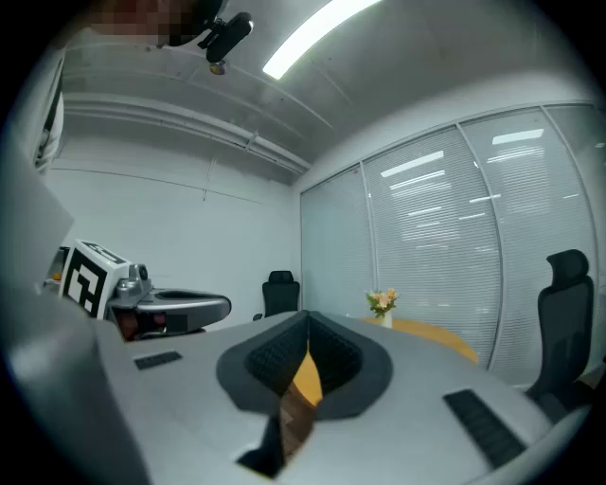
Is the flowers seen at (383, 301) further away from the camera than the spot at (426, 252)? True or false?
false
